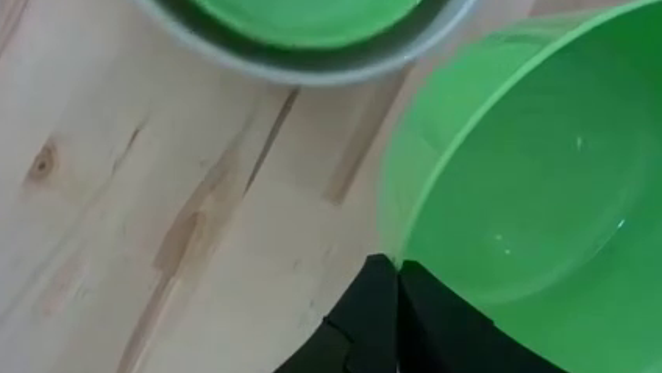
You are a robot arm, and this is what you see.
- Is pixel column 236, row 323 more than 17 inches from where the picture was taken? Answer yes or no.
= no
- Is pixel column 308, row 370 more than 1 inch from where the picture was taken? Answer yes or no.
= yes
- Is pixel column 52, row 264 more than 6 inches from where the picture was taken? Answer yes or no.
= yes
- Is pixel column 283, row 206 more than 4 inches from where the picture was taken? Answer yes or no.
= yes
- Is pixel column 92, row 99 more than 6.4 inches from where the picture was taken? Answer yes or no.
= yes
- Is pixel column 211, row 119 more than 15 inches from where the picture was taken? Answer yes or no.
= no
